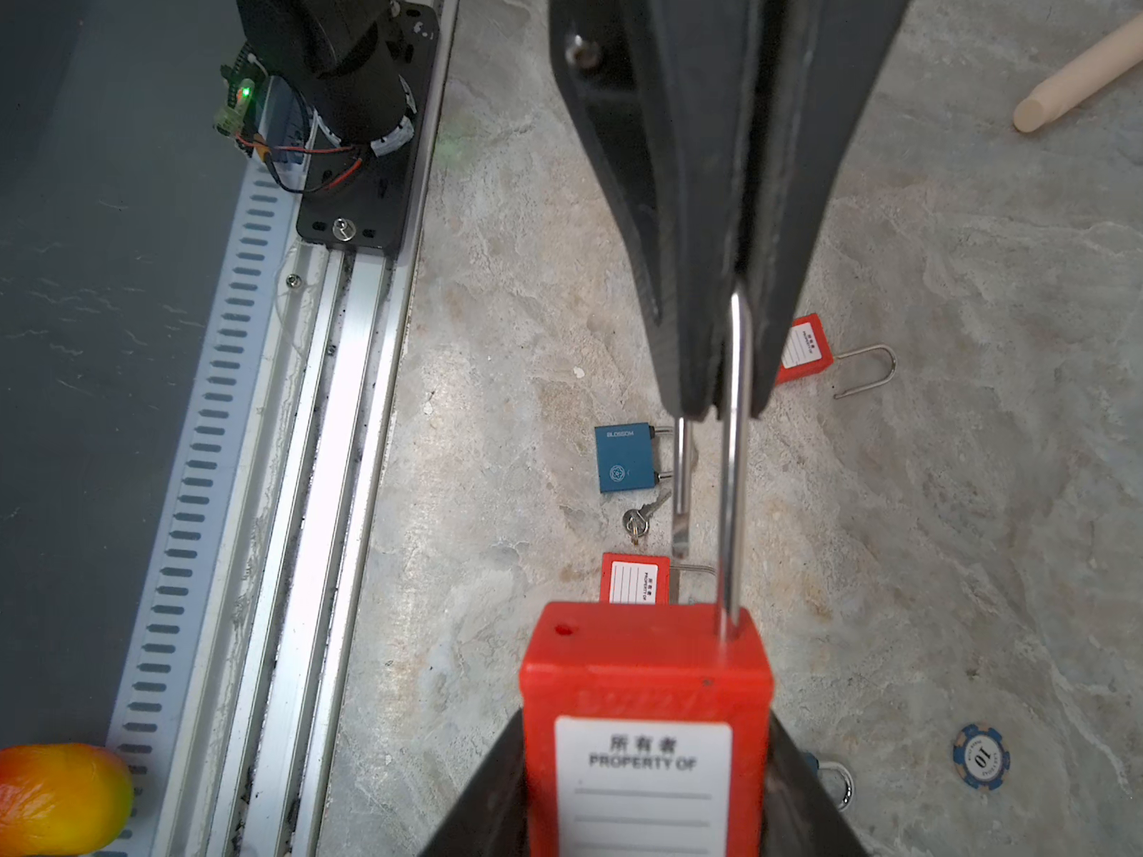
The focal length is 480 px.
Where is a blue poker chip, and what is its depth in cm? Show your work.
Pixel: (981, 757)
Edge pixels: (952, 752), (1010, 760)
Span in the image = √((1010 − 952)² + (760 − 752)²) = 59 px
Physical span ≈ 4.3 cm
Depth = focal length × physical span / span in the image = 480 × 4.3 / 59 = 35.0 cm
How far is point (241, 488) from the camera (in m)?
0.325
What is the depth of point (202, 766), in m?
0.298
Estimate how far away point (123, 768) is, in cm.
27.9
